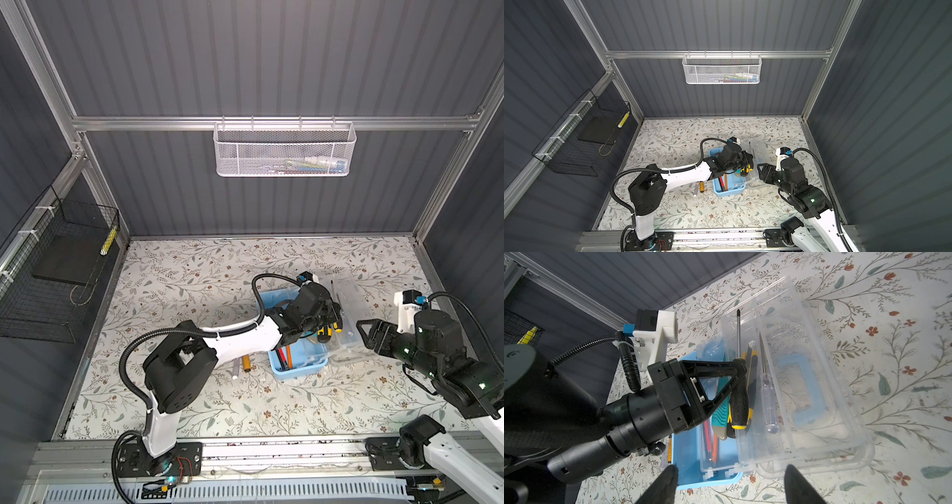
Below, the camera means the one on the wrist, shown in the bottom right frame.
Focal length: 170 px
Compared with the fingertips, the light-blue tool box at (687, 461) sits off to the side by 0.088 metres to the left.
Given the blue handle at (811, 385) and the black-and-yellow screwdriver at (739, 400), the closer one to the gripper is the black-and-yellow screwdriver.
In the pointing direction, the distance still to close between the jaws and the light-blue tool box at (687, 461) is 0.179 metres.
